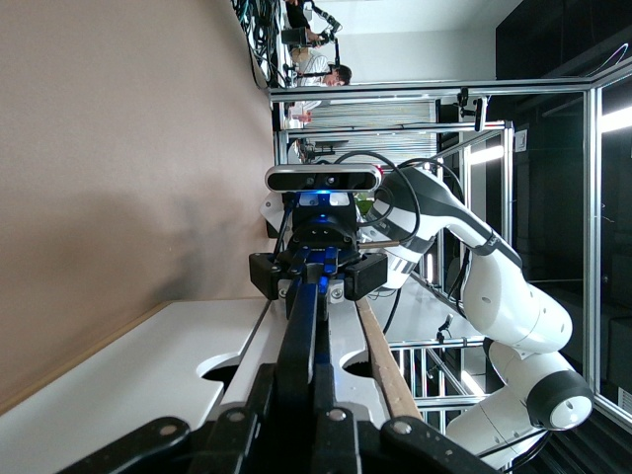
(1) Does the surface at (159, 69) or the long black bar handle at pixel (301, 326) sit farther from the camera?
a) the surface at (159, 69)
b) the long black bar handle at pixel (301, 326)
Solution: a
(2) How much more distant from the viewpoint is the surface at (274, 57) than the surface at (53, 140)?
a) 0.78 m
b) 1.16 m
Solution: b
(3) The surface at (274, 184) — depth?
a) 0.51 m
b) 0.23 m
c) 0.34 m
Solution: c
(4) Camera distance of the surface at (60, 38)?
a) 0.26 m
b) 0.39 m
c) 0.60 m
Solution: a
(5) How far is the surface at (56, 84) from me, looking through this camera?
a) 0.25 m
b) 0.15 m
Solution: a
